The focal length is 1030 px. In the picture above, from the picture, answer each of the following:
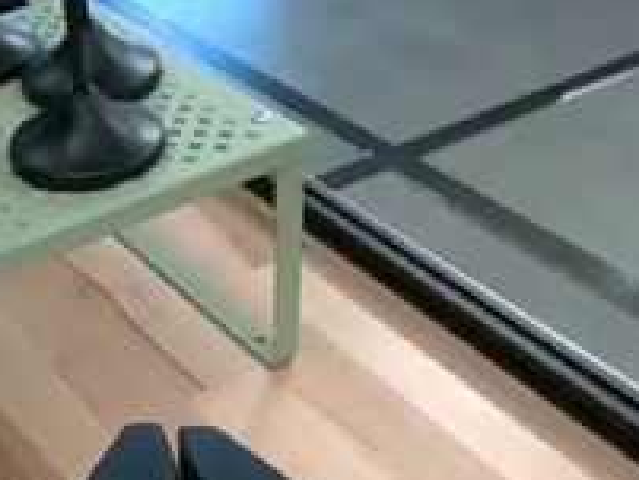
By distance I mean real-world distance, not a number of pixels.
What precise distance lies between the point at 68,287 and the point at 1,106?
0.144m

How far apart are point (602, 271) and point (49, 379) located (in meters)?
1.650

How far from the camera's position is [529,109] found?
100.92 inches

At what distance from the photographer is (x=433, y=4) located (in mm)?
3018

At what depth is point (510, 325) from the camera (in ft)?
1.824

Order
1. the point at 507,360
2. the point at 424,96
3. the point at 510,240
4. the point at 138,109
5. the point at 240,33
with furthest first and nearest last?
the point at 240,33, the point at 424,96, the point at 510,240, the point at 507,360, the point at 138,109

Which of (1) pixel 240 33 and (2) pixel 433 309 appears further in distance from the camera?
(1) pixel 240 33

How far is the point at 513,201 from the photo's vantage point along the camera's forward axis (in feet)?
7.304

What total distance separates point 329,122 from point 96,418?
2018 mm

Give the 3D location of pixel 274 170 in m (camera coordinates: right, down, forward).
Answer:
(-0.021, -0.030, 0.460)

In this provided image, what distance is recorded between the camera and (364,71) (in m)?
2.697

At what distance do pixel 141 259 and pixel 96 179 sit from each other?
0.667 feet

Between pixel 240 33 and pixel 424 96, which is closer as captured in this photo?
pixel 424 96

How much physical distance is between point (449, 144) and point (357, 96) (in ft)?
0.953

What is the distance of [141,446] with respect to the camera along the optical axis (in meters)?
0.095

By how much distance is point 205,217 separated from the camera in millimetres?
654

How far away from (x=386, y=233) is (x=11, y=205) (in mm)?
266

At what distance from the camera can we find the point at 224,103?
48.2cm

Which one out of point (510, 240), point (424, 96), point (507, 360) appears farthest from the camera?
point (424, 96)

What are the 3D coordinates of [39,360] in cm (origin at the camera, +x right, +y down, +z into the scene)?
(-15.0, 6.5, 53.7)

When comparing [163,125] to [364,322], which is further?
[364,322]

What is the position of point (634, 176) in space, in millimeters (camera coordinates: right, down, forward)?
(627, -125, 2323)

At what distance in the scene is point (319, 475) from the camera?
1.574 feet
